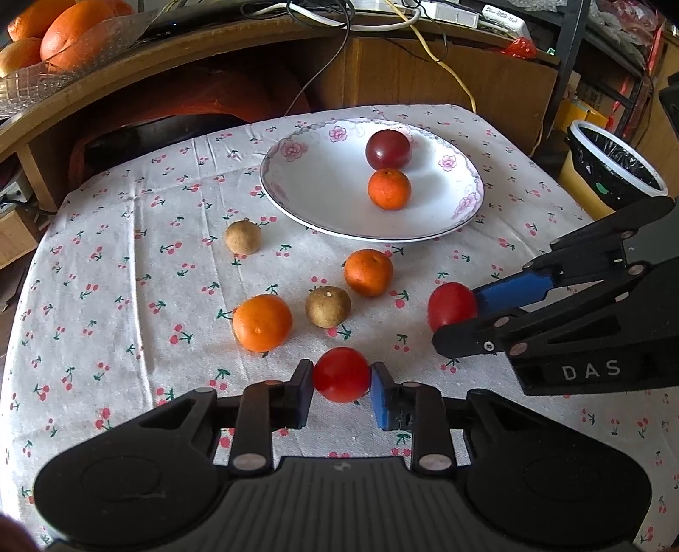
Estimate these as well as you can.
Operator: Relative to the white flowered plate at (322, 191), which way is the black liner at (593, 170) in the photo: right or left?
(A) right
(B) left
Robot: (A)
Operator: Camera-relative depth: does the small orange at (388, 189) move closer or farther to get to the black liner at (593, 170)?
(A) closer
(B) farther
Robot: (B)
Operator: In the camera's frame, what displacement brings the dark red tomato at (388, 150) to where the white flowered plate at (322, 191) is? Give left/right, up/down and forward/back.
(A) left: 5.7 cm, down: 3.7 cm and forward: 0.6 cm
(B) left: 5.7 cm, up: 3.7 cm and forward: 0.6 cm
(C) right: 5.7 cm, up: 3.7 cm and forward: 0.6 cm
(D) right: 5.7 cm, down: 3.7 cm and forward: 0.6 cm
Robot: (A)
Operator: With the small orange at (388, 189) as the reference, is the black liner at (593, 170) to its left or right in the image?
(A) left
(B) right
Robot: (B)
